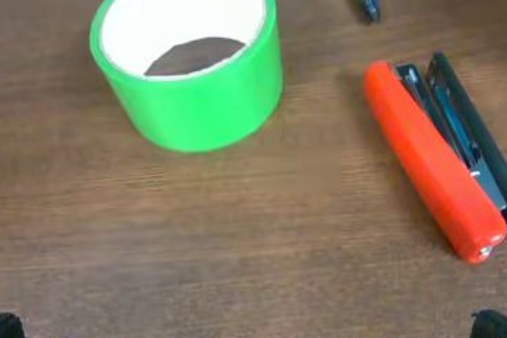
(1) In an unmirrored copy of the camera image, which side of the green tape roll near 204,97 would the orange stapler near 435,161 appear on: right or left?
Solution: right
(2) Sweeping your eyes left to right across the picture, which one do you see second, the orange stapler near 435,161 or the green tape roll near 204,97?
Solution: the orange stapler
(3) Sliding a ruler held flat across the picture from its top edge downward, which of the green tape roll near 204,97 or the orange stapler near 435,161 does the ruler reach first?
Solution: the green tape roll
